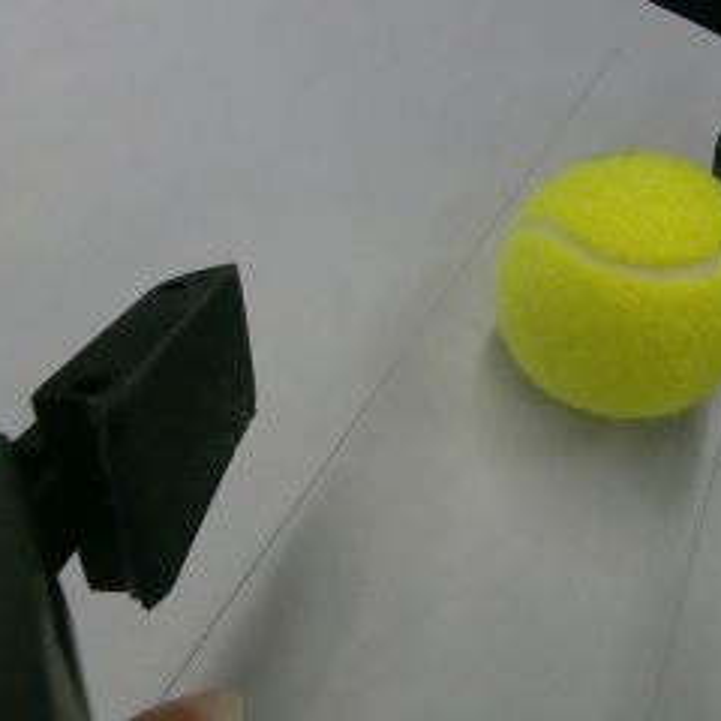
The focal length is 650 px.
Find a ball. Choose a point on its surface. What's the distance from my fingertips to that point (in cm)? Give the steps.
Where the fingertips would meet: pixel (488, 332), depth ≈ 10.8 cm
Ball: pixel (632, 280), depth ≈ 13.8 cm
Forward = object depth − fingertip depth = 13.8 − 10.8 = 3.0 cm
Right of the fingertips ≈ 3.2 cm
Down from the fingertips ≈ -1.2 cm
Distance = √(forward² + right² + down²) = √(3.0² + 3.2² + (-1.2)²) = 4.5 cm
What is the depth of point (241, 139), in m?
0.21
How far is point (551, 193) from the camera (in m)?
0.15
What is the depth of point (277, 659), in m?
0.13
